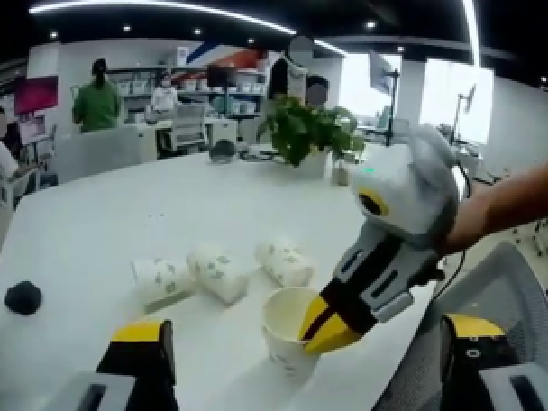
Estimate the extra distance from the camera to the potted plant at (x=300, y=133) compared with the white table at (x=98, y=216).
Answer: 0.23 m.
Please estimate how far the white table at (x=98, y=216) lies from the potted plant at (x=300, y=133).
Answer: 0.67 m.
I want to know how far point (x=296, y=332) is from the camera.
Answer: 0.25 m.
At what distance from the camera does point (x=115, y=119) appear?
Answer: 1.93 m.
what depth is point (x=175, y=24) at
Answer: 3.89 m.
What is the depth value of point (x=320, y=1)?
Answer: 3.19 m.
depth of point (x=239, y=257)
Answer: 0.46 m.
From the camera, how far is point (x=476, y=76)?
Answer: 3.48 m.
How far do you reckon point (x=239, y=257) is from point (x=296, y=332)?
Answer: 0.23 m.
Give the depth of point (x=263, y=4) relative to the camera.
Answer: 3.36 m.
